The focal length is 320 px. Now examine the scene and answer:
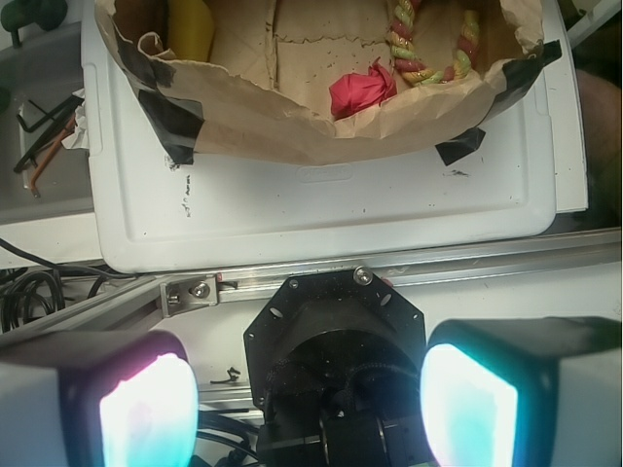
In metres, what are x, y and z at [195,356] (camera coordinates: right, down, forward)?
(-0.087, 0.102, 0.273)

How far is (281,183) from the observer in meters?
0.27

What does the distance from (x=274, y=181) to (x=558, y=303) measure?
26.8cm

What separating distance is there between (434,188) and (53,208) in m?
0.34

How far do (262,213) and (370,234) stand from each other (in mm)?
92

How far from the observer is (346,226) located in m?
0.27

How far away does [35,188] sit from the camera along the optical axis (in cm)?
28.9

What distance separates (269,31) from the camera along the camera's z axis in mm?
259

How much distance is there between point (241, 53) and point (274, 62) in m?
0.03

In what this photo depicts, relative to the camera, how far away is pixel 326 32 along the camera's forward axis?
259mm

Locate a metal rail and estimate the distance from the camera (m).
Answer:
(390,270), 0.268 m

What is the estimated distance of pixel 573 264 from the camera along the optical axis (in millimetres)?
261

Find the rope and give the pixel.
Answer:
[403,51]

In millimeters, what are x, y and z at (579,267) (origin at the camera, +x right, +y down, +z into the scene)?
(250, 26, 263)

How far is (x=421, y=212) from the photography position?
266mm

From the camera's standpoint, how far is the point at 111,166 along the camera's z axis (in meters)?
0.27
